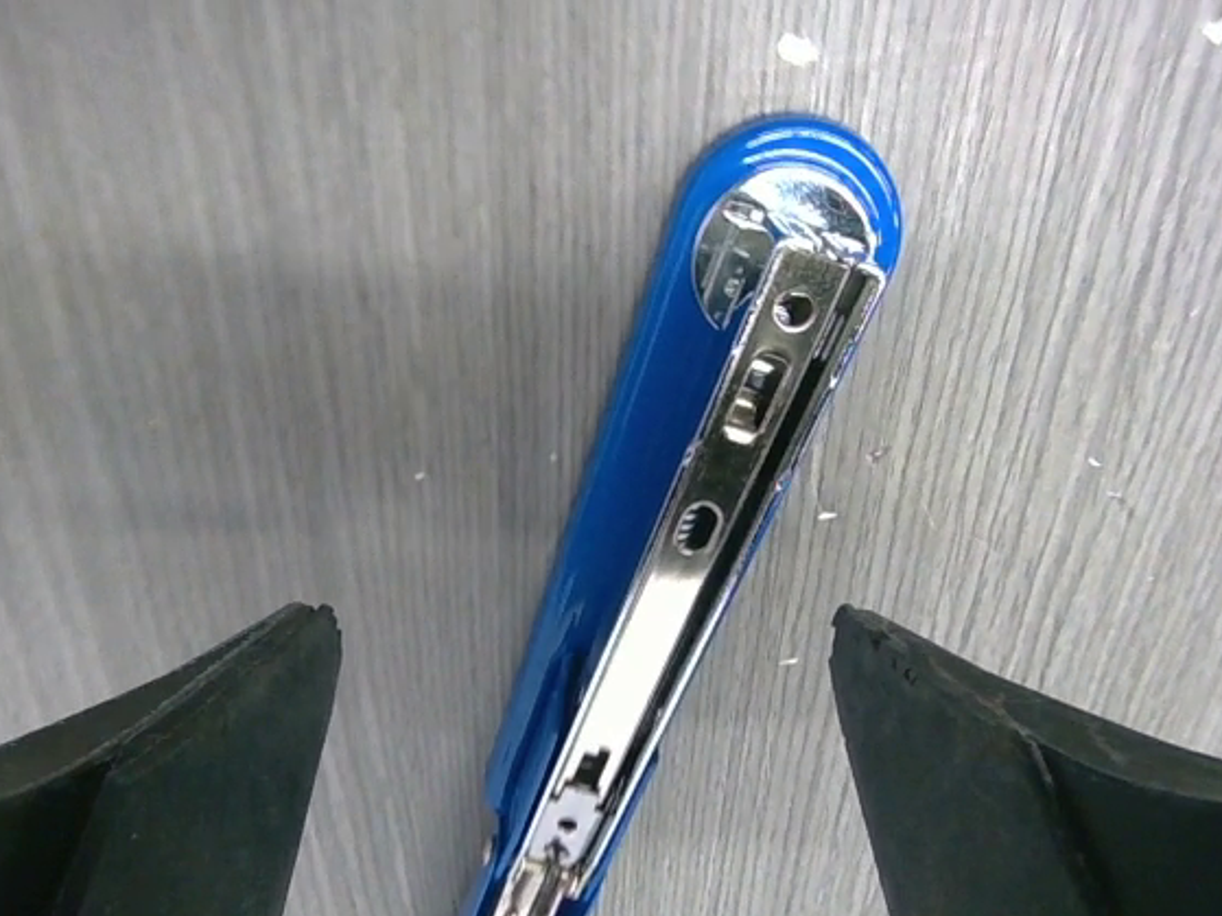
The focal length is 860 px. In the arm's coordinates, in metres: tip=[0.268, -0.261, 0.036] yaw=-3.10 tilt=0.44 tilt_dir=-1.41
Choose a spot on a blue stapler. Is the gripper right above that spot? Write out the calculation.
Blue stapler: at (781, 248)
Where the gripper would land: (587, 580)
Error right in the image ≈ 0.028 m
Error up in the image ≈ 0.064 m
Image right, in the arm's axes = (cos(yaw), sin(yaw)) = (cos(-3.10), sin(-3.10)) = (-0.999, -0.042)
Image up, in the arm's axes = (-sin(yaw), cos(yaw)) = (0.042, -0.999)
Move = error right × image right + error up × image up = 0.028 × (-0.999, -0.042) + 0.064 × (0.042, -0.999) = (-0.025, -0.065) m
Target = tip + move = (0.268, -0.261) + (-0.025, -0.065) = (0.243, -0.326) m
Distance to move = √((-0.025)² + (-0.065)²) = 0.070 m
Lined up (within 0.02 m)? 0.070 ≥ 0.02, so no
